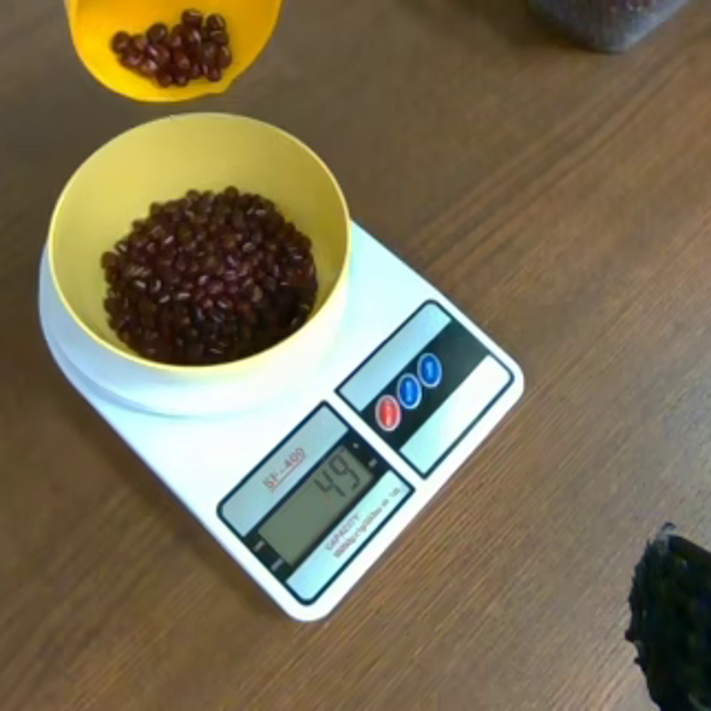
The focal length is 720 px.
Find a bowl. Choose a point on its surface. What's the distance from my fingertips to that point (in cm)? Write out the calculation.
Where the fingertips would meet: pixel (304, 569), depth: about 9.5 cm
Bowl: pixel (190, 151), depth: about 32.1 cm
Forward = object depth - fingertip depth = 32.1 - 9.5 = 22.6 cm
Right of the fingertips: about -5.3 cm
Down from the fingertips: about -10.7 cm
Total distance = sqrt(forward^2 + right^2 + down^2) = sqrt(22.6^2 + (-5.3)^2 + (-10.7)^2) = 25.6 cm
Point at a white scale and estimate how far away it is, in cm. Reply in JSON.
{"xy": [303, 475], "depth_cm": 30.8}
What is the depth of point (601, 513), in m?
0.32
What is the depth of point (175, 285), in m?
0.31
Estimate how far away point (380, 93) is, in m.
0.43
